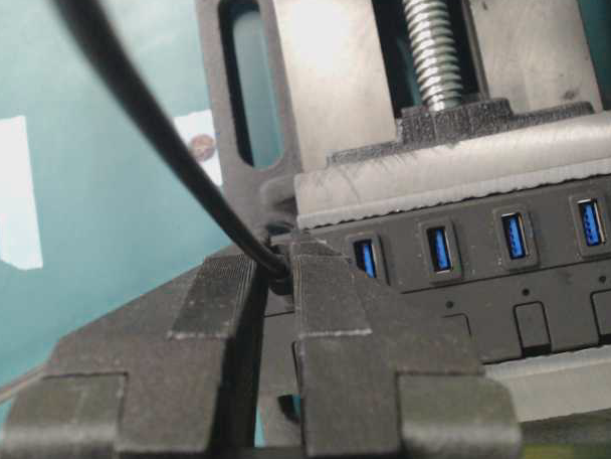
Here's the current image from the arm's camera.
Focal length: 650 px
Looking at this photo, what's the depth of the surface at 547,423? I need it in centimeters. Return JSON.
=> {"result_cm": 17.3}
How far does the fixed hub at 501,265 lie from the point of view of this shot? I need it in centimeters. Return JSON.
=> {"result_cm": 18.1}
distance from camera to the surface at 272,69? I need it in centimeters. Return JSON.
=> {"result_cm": 24.6}
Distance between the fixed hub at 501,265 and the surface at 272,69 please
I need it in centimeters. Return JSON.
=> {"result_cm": 11.6}
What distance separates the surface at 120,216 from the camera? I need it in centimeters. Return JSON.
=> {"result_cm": 25.6}
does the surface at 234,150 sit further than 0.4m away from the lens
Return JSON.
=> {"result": false}
